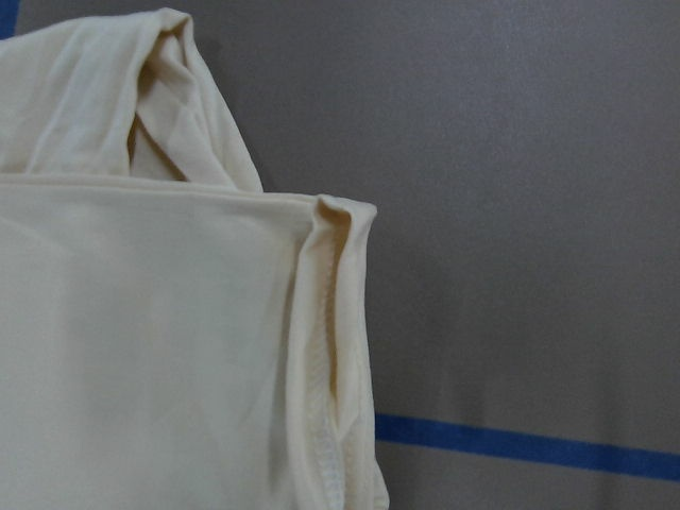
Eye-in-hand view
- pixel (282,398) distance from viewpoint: 0.170 m
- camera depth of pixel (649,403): 0.184 m
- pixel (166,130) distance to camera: 0.186 m
